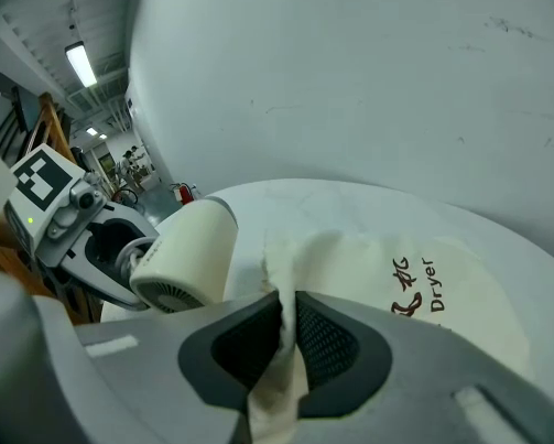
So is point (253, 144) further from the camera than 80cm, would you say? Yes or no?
no
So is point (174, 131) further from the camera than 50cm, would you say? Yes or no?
yes
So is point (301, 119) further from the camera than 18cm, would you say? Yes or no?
yes
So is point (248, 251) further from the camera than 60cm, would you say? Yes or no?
no
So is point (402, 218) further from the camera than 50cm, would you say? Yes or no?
no
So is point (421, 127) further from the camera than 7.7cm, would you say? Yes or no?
yes
